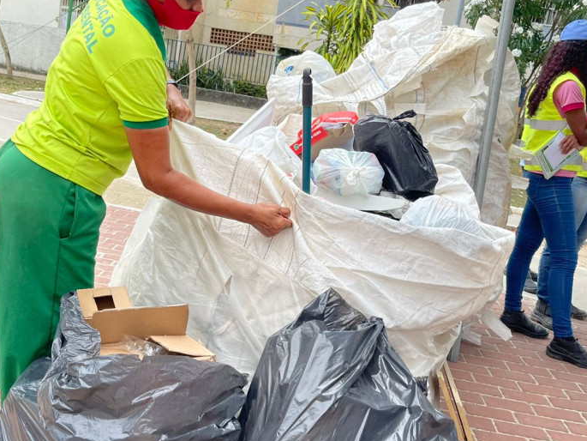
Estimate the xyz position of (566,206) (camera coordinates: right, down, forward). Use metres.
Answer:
(1.52, -0.08, 4.29)

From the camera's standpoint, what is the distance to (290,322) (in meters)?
2.30

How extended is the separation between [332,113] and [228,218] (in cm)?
119

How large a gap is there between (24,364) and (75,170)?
584mm

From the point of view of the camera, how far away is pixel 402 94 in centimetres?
397

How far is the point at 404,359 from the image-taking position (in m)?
2.37

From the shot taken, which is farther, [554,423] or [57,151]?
[554,423]

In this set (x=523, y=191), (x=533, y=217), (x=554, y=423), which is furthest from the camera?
(x=523, y=191)

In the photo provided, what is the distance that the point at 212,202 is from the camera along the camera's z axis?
2.10 m

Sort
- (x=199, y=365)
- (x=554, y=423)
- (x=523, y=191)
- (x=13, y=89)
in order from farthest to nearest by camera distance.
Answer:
1. (x=13, y=89)
2. (x=523, y=191)
3. (x=554, y=423)
4. (x=199, y=365)

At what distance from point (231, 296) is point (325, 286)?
1.07 feet

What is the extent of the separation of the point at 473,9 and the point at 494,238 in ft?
22.3

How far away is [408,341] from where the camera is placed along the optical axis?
236cm

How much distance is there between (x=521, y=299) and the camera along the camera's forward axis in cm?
505

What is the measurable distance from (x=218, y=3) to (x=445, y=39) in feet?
64.4

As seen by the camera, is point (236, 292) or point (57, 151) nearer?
point (57, 151)

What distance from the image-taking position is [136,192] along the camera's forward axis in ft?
24.6

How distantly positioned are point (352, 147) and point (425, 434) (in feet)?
4.96

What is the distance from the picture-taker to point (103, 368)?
1.74 m

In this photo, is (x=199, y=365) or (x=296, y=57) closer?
(x=199, y=365)

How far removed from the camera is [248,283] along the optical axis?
239 cm

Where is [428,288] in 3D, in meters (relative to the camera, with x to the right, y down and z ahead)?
(0.41, 0.20, 2.30)

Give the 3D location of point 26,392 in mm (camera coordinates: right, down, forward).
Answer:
(-691, 445, 1928)
